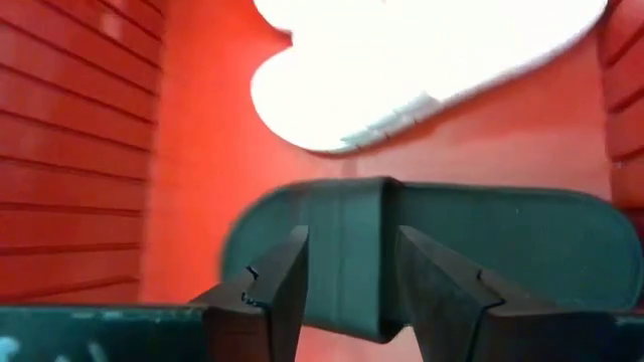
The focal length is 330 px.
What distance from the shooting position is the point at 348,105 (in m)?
0.258

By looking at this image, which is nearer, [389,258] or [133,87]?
[389,258]

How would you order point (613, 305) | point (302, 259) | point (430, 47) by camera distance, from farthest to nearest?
1. point (430, 47)
2. point (613, 305)
3. point (302, 259)

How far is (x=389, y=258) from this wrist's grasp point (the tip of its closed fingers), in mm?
81

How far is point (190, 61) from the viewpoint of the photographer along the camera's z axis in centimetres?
33.6

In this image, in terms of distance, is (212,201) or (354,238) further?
(212,201)

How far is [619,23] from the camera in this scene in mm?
199

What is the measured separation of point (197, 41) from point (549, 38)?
0.312 metres

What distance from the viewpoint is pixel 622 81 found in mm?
194

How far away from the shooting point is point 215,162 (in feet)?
1.014

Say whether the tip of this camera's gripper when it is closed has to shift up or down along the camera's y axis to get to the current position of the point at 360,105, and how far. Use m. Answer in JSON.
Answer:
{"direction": "up", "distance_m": 0.081}

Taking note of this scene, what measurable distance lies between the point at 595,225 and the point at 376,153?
14.6cm

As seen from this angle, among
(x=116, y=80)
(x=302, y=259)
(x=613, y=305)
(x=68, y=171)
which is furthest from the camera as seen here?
(x=116, y=80)

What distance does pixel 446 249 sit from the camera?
0.084 metres

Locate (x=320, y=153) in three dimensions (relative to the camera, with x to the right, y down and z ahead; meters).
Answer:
(-0.004, -0.026, 0.278)

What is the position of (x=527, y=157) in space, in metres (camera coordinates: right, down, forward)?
(0.139, -0.018, 0.222)

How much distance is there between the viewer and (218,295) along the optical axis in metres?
0.061

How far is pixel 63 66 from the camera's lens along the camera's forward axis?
0.274 meters

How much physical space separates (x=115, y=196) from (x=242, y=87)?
162 mm

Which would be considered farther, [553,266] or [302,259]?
[553,266]

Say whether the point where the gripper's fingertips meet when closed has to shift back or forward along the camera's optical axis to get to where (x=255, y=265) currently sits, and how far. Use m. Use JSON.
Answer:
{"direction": "back", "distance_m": 0.036}

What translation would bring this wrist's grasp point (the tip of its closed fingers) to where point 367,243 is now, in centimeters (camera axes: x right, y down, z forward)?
(1.4, 1.4, 7.2)

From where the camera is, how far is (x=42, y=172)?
25.7 cm

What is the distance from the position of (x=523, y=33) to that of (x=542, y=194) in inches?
4.57

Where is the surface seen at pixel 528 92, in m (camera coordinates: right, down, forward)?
(0.143, -0.065, 0.227)

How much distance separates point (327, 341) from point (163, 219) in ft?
0.647
